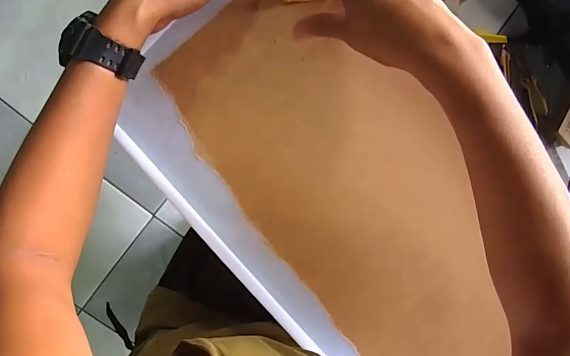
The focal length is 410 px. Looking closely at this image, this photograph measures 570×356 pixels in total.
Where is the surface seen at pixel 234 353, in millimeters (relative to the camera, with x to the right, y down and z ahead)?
(-34, 126, 273)

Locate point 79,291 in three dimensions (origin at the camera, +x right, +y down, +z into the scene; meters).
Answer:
(-0.456, 0.253, 0.808)

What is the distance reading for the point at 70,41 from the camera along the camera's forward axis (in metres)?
0.271

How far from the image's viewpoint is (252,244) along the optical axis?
0.389 m

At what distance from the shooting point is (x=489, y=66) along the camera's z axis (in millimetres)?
252

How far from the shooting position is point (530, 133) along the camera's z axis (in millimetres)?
251

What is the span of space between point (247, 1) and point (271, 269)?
26.2 centimetres

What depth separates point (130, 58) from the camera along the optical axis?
291 mm

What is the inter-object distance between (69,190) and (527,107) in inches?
36.36

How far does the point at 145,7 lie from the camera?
27.6 cm

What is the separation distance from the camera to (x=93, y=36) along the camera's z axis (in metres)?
0.270

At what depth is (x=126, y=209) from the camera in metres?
0.777

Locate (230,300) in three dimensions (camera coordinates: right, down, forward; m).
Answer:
(-0.054, 0.124, 0.399)

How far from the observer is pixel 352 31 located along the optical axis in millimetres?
290
